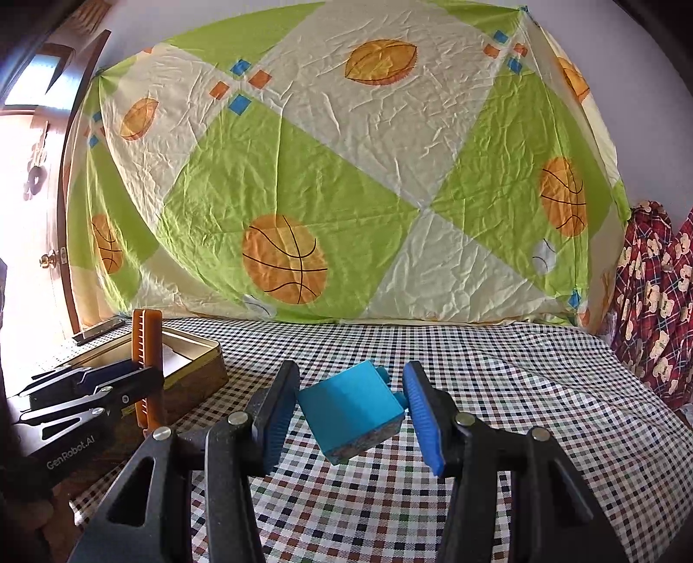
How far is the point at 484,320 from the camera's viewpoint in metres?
0.441

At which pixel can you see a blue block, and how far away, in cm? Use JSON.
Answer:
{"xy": [349, 409], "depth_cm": 9.9}

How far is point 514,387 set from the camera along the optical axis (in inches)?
10.63

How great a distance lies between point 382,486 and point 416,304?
327 millimetres

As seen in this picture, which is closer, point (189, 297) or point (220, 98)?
point (220, 98)

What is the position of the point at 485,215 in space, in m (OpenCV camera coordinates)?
(0.230, -0.141, 0.395)

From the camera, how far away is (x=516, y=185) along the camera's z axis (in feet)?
1.226

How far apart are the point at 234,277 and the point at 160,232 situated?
21.4 cm

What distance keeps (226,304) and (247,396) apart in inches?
10.83

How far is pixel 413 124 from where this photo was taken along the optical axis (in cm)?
36.6

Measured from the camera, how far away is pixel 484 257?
0.413 m

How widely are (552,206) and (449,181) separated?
0.218 meters

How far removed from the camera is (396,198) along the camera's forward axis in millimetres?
402

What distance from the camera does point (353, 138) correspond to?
14.97 inches

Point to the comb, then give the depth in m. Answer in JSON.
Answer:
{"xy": [147, 342], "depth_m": 0.142}

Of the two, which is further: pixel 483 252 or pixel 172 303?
pixel 172 303

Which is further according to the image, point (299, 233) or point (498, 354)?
point (299, 233)

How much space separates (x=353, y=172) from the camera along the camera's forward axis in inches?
15.57

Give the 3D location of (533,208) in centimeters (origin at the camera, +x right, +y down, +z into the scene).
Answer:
(33.5, -16.4, 38.0)
